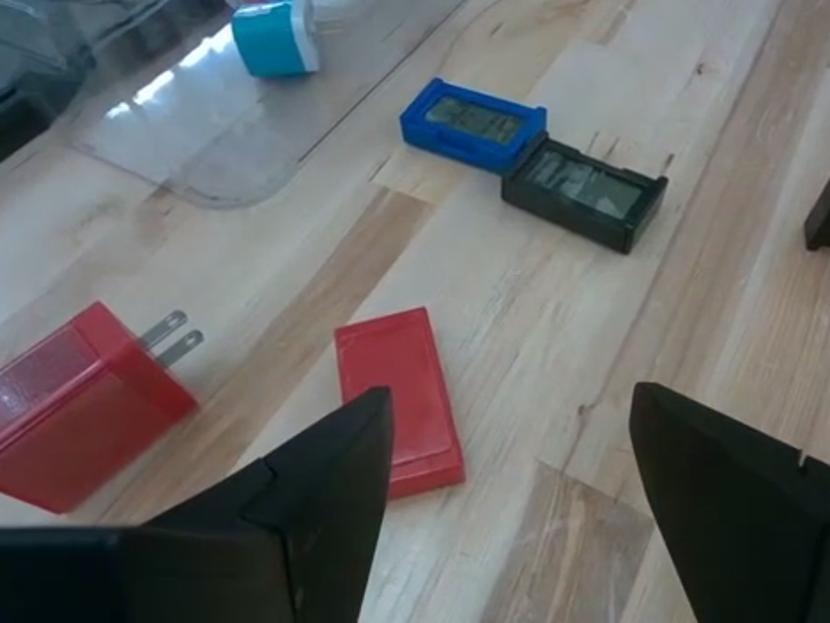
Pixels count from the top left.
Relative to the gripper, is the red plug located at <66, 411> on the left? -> yes
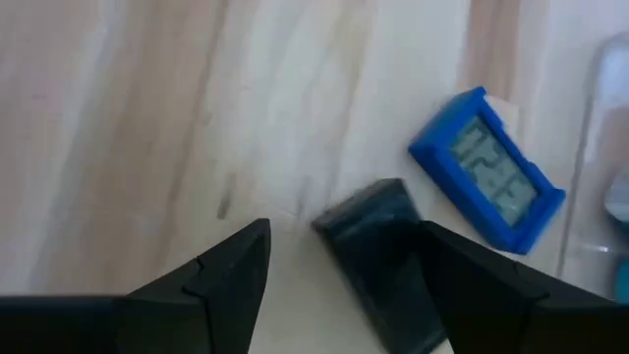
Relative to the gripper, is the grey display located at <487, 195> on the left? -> no
